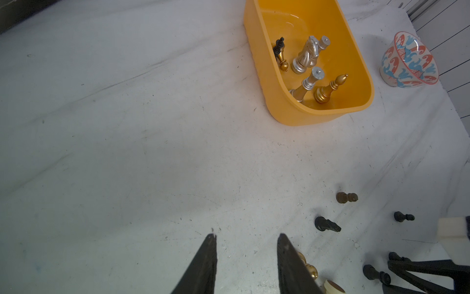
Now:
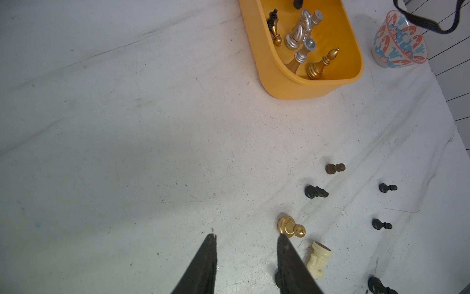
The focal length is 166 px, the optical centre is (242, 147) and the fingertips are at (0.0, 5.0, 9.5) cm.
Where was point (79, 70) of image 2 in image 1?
[88, 104]
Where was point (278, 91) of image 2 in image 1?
[285, 118]
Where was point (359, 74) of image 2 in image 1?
[369, 102]
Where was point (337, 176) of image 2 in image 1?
[349, 205]
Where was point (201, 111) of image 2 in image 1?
[207, 140]
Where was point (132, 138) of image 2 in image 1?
[137, 172]
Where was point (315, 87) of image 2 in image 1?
[322, 116]
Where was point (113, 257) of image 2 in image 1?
out of view
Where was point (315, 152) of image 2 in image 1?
[325, 180]
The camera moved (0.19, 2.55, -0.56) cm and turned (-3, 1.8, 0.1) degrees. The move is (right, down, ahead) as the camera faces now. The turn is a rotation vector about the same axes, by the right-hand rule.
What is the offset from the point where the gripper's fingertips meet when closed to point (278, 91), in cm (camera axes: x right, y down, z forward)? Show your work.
Same point in image 1: (285, 118)
Lens distortion: small, but non-square pixels can throw off triangulation
Estimated depth ~ 23.8 cm
Right of the camera ~ 5.1 cm
Down from the camera ~ -7.5 cm
Offset = (right, down, depth) - fingertips = (5.1, -7.5, 23.8) - (0.0, 5.0, 9.5) = (5.1, -12.5, 14.3) cm
Would closing now pinch that exact spot? no
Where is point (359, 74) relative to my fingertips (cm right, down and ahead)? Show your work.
Same point in image 1: (369, 102)
Lens distortion: small, but non-square pixels can throw off triangulation
Estimated depth ~ 23.8 cm
Right of the camera ~ 16.7 cm
Down from the camera ~ -9.8 cm
Offset = (right, down, depth) - fingertips = (16.7, -9.8, 23.8) - (0.0, 5.0, 9.5) = (16.7, -14.8, 14.3) cm
Would closing now pinch that exact spot? no
